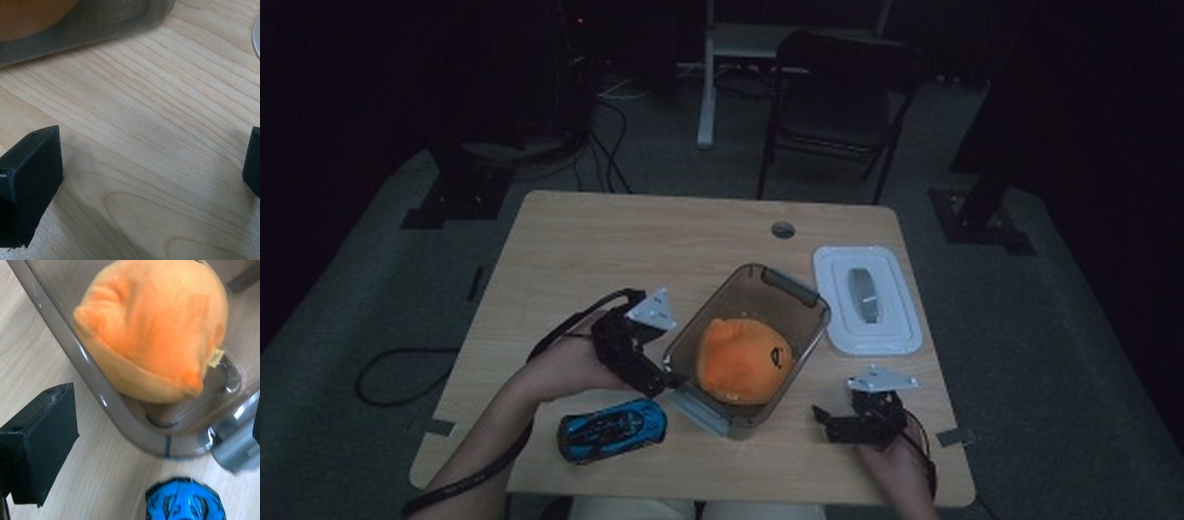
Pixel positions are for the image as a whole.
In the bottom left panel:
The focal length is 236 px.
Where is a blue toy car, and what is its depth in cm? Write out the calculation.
Position in the image: (185, 501)
Endpoints: (146, 498), (219, 498)
Apparent size = 219 - 146 = 73 px
Actual size ≈ 6.1 cm
Depth = focal length · actual size / apparent size = 236 · 6.1 / 73 = 19.7 cm
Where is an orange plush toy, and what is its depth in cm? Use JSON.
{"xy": [153, 329], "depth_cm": 17.1}
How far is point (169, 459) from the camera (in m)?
0.23
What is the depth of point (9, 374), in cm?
26.5
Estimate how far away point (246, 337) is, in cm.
27.2
